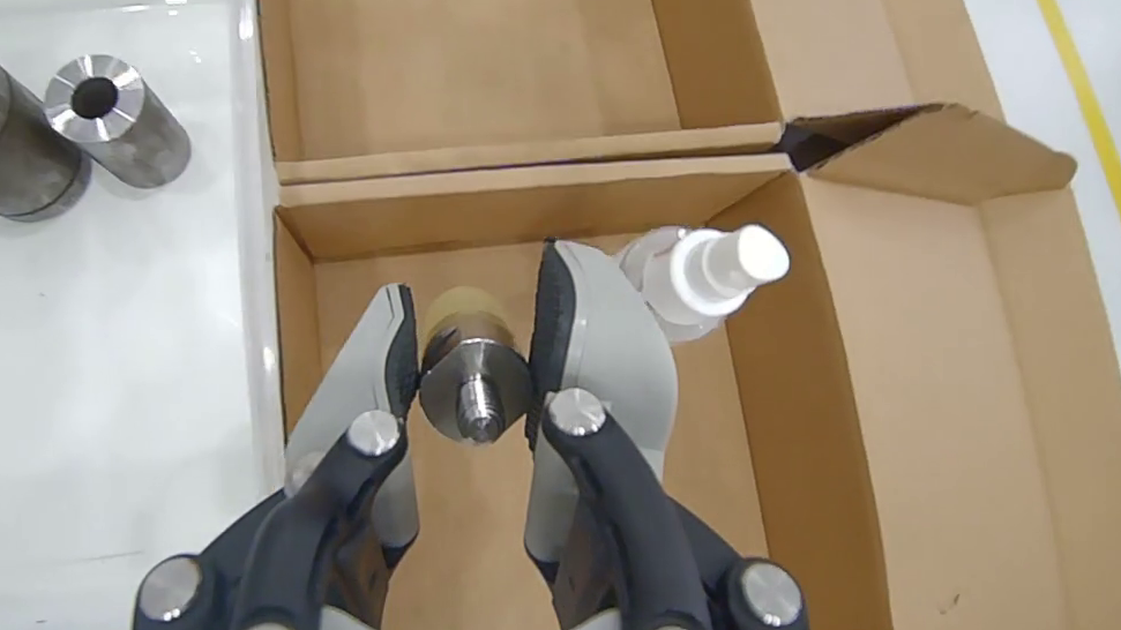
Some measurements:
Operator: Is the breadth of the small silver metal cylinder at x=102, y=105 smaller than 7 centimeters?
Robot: yes
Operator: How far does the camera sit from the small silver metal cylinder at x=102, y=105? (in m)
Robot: 0.217 meters
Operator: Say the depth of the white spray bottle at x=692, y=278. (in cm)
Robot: 15.8 centimeters
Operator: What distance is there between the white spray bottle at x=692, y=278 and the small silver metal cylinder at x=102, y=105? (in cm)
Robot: 23.3 centimeters
